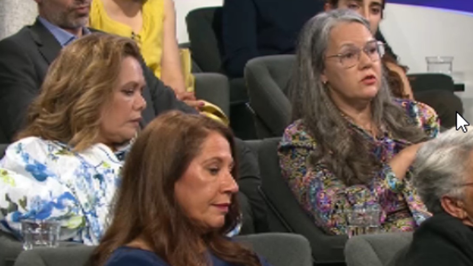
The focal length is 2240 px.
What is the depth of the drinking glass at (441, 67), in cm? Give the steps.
Endpoints: (425, 58), (453, 58)
True size ≈ 13.7 cm
Apparent size = 453 − 425 = 28 px
Depth = focal length × true size / apparent size = 2240 × 13.7 / 28 = 1096.0 cm
